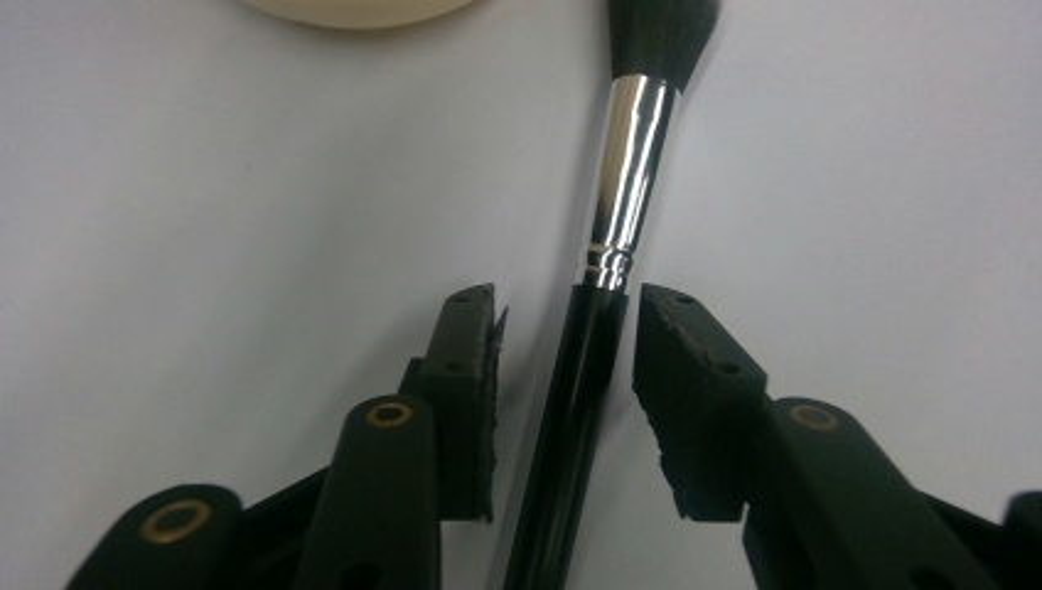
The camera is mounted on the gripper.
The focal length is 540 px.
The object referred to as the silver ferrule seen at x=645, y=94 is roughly 4 cm long.
